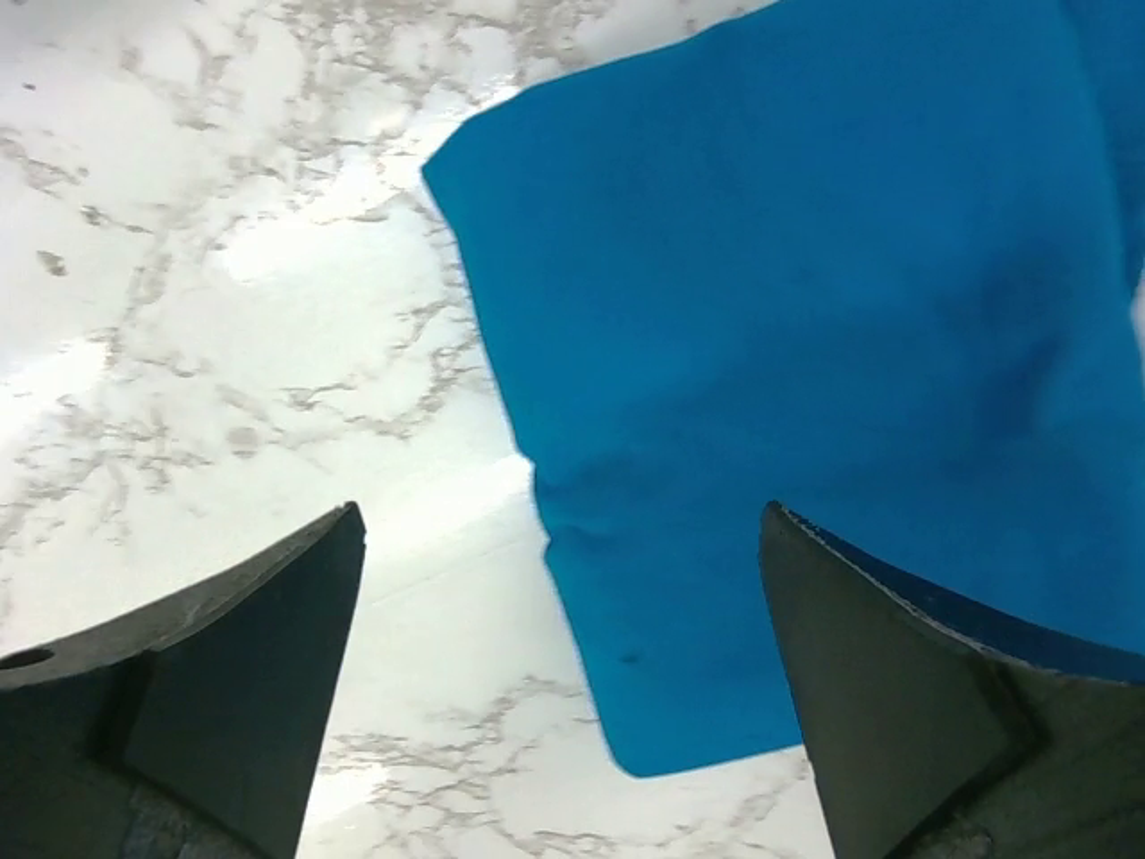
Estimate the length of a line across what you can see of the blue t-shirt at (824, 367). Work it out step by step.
Actual size ≈ 18.3 cm
Edges: (513, 429), (1132, 306)
Size in pixels = √((1132 − 513)² + (429 − 306)²) = 631 px
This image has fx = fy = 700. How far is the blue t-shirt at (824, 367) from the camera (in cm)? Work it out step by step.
Depth = focal length × actual size ÷ size in pixels = 700 × 18.3 ÷ 631 = 20.3 cm
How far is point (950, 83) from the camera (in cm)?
18.8
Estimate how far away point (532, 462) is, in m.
0.233
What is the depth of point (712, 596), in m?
0.235
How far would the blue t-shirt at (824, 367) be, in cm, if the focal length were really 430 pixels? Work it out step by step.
Depth = focal length × actual size ÷ size in pixels = 430 × 18.3 ÷ 631 = 12.5 cm
